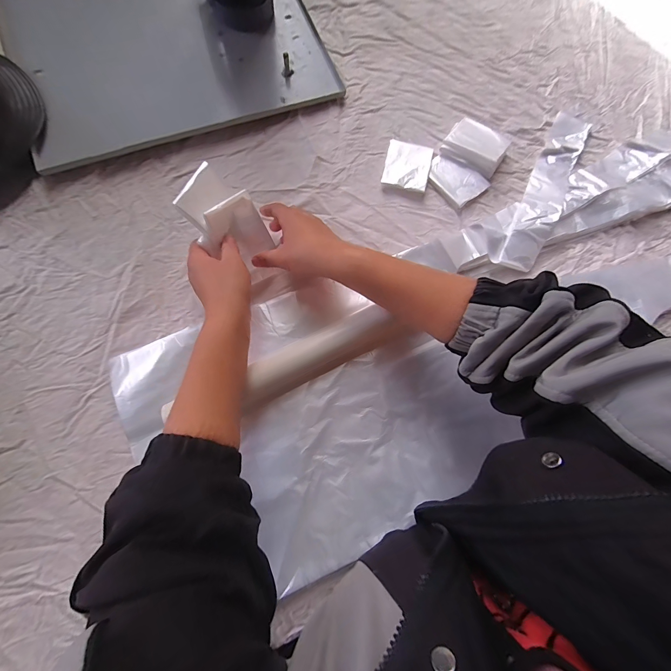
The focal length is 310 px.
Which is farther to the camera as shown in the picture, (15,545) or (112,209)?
(112,209)

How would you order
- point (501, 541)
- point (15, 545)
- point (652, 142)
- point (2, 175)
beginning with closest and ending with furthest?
point (501, 541) → point (15, 545) → point (2, 175) → point (652, 142)

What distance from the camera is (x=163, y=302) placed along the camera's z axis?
1.293 feet

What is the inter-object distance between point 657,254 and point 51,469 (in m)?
0.820

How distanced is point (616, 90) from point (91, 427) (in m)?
0.890

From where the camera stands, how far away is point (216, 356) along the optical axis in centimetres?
28.2

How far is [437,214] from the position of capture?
0.438 metres

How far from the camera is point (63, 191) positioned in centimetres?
41.7

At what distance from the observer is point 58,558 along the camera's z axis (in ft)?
1.081

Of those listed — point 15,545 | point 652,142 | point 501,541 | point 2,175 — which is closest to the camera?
point 501,541

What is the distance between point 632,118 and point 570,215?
224mm

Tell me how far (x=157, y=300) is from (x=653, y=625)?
0.475m

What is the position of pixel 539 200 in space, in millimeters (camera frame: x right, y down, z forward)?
(286, -189, 432)

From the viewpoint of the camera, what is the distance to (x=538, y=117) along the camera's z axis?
471 millimetres

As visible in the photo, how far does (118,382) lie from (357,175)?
1.345ft

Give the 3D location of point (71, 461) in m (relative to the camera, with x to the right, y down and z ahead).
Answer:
(-0.299, 0.142, 0.349)

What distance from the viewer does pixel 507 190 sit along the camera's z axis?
1.471 ft

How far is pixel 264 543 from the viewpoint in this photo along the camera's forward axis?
1.098 feet

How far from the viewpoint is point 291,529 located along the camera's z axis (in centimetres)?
33.5

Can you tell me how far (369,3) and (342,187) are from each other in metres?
0.347

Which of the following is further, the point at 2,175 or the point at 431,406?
the point at 2,175

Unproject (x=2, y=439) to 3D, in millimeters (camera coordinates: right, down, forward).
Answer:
(-375, 117, 349)

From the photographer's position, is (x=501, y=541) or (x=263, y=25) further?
(x=263, y=25)
